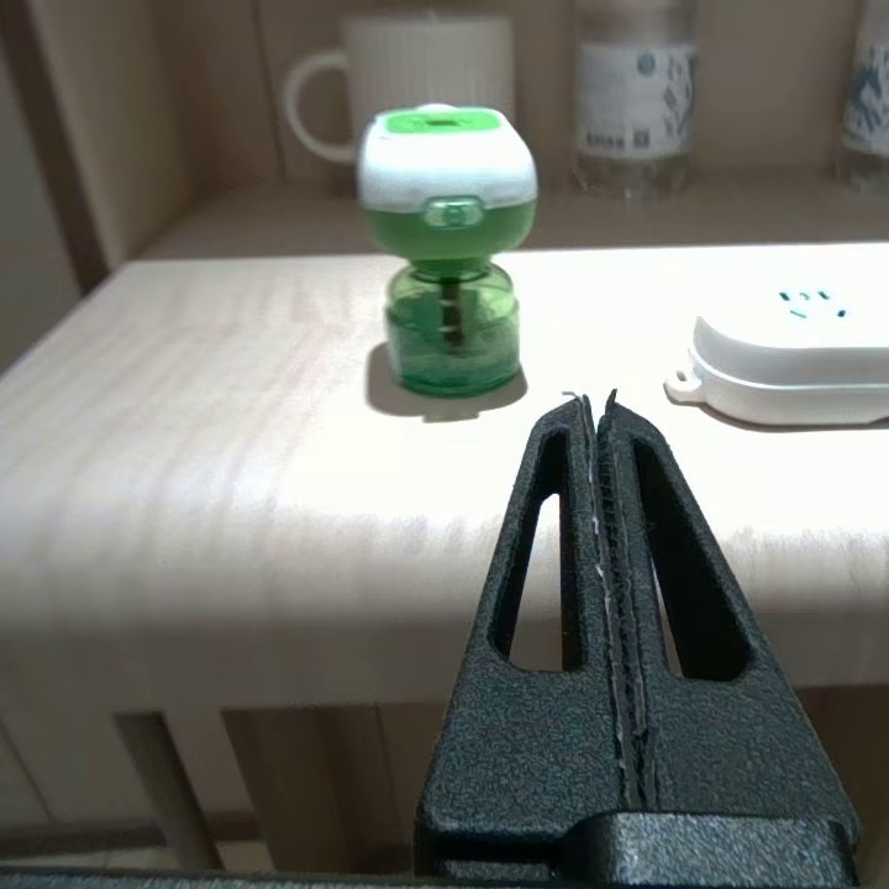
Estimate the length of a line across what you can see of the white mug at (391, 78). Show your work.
True span ≈ 12.8 cm
Endpoints: (284, 108), (513, 46)
Apparent span = √((513 - 284)² + (108 - 46)²) = 237 px
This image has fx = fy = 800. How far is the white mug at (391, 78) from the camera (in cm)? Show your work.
Depth = focal length × true span / apparent span = 800 × 12.8 / 237 = 43.2 cm
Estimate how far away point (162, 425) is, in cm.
25.9
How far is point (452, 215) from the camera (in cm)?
22.4
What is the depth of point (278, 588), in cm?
22.9
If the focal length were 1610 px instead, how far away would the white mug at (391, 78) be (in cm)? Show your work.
Depth = focal length × true span / apparent span = 1610 × 12.8 / 237 = 87.0 cm
